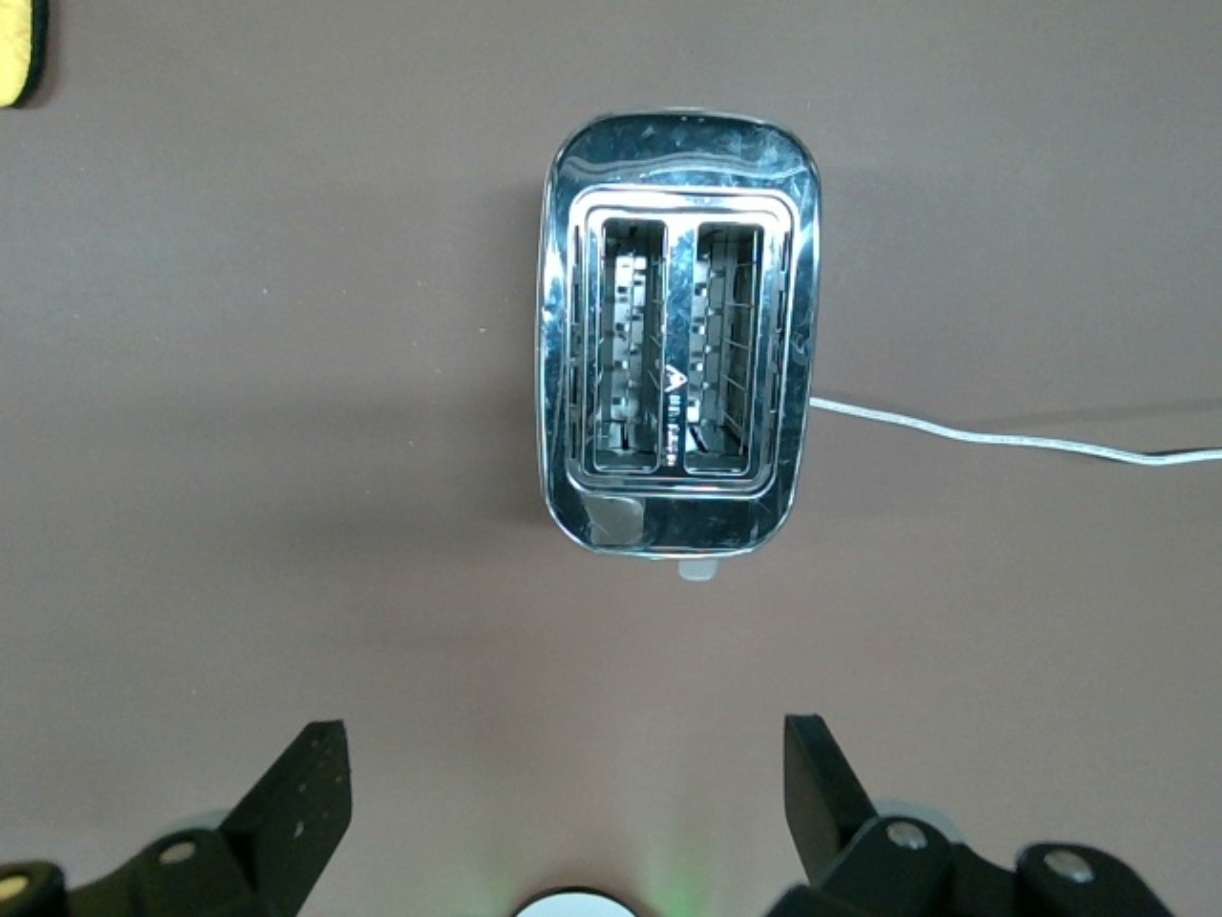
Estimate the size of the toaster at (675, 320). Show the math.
Actual size ≈ 24.4 cm
Edge pixels: (667, 557), (683, 112)
Apparent size = √((683 - 667)² + (557 - 112)²) = 445 px
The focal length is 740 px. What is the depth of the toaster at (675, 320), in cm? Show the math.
Depth = focal length × actual size / apparent size = 740 × 24.4 / 445 = 40.6 cm
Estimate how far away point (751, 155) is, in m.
0.385
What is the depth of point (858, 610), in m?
0.635
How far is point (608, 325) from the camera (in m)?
0.469
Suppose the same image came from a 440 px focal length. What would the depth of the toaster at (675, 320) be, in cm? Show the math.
Depth = focal length × actual size / apparent size = 440 × 24.4 / 445 = 24.1 cm
